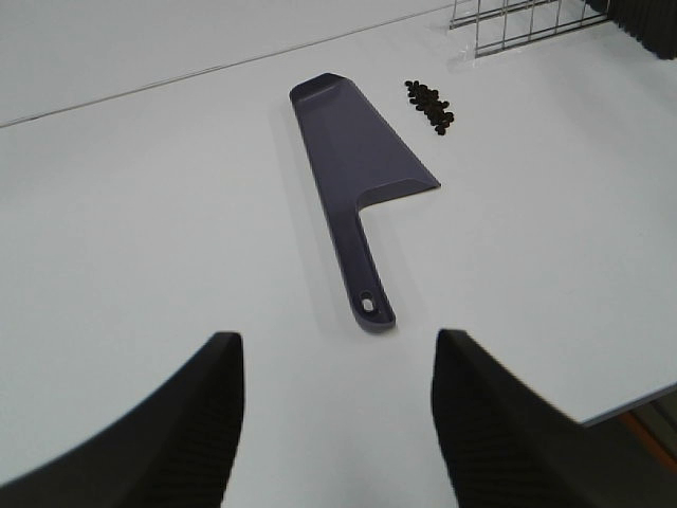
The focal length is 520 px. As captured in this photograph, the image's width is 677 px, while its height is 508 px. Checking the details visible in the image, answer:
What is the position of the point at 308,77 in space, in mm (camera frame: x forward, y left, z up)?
(660, 36, 193)

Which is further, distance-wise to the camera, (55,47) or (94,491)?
(55,47)

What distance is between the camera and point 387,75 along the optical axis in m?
0.64

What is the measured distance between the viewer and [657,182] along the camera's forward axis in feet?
1.59

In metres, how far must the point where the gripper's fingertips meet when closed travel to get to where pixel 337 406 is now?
0.27

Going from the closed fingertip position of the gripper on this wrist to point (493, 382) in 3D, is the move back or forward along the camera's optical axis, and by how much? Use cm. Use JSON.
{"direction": "back", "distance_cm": 2.8}

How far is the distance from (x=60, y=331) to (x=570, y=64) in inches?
23.85

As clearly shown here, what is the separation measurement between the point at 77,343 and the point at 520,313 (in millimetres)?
361

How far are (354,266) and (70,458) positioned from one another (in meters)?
0.38

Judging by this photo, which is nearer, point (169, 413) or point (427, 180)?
point (169, 413)

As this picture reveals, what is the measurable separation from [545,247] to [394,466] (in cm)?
22.5

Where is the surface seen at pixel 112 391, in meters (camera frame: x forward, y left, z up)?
(0.405, 0.172, -0.123)

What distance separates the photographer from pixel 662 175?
489mm

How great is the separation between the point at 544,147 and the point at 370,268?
230 mm

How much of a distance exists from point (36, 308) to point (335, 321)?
0.27 meters

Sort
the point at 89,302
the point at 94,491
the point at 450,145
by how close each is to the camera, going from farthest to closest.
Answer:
the point at 450,145
the point at 89,302
the point at 94,491

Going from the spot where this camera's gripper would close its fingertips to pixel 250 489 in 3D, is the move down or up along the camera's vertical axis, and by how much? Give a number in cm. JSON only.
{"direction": "down", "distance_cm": 13.9}

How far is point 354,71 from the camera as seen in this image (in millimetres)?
658

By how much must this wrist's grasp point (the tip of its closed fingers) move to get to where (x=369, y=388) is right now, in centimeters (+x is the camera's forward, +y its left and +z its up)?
(26.3, -2.4, -8.4)

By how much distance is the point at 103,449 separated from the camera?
73 mm

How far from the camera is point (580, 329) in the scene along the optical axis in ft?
1.30

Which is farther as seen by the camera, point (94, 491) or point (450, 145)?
point (450, 145)

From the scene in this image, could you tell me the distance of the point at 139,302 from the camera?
459 mm

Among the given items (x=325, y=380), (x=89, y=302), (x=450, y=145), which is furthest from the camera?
(x=450, y=145)

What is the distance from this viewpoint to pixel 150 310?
1.481 feet

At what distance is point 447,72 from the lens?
635 millimetres

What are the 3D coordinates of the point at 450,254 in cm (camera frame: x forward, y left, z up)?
(45.6, -9.9, -2.1)
